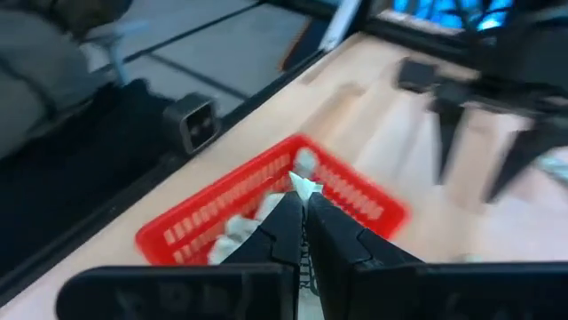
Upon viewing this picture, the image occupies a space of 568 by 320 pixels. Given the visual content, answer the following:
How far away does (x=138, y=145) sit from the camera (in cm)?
31.6

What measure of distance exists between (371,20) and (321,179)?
1.491 feet

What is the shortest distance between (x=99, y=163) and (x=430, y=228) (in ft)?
1.11

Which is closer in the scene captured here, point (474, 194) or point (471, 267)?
point (471, 267)

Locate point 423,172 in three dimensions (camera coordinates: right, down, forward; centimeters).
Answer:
(15.5, 1.5, 31.6)

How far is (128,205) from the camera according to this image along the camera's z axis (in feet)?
0.82

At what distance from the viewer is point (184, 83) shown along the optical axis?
1.80m

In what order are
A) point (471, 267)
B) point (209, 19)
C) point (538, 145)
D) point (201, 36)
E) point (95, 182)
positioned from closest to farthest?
point (471, 267), point (538, 145), point (95, 182), point (201, 36), point (209, 19)

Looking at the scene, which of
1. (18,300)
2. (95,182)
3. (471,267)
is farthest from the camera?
(95,182)

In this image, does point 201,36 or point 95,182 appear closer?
point 95,182

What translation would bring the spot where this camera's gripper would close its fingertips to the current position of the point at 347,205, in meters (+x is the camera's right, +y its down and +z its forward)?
(0.043, 0.020, 0.130)

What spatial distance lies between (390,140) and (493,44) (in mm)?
143

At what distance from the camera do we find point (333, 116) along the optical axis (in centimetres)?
37.2

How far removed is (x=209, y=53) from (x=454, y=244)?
2.14 meters

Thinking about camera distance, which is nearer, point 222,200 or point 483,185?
point 222,200

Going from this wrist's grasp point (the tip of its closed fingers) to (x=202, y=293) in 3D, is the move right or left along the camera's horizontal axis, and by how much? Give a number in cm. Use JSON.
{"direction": "left", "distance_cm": 2.0}

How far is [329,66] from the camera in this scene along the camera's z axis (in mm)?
466

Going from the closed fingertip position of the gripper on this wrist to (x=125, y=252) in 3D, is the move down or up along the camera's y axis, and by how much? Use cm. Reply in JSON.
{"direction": "down", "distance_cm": 5.4}

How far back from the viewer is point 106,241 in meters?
0.23

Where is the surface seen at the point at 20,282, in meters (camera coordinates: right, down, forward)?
(-0.183, 0.087, 0.202)

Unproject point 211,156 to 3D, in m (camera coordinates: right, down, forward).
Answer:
(-0.073, -0.002, 0.302)

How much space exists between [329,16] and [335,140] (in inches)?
13.96

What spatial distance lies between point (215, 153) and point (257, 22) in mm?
2576

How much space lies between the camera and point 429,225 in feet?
0.88

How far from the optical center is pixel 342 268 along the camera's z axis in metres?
0.07

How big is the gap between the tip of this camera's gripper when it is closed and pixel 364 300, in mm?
54

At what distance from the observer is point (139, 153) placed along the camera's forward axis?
307 mm
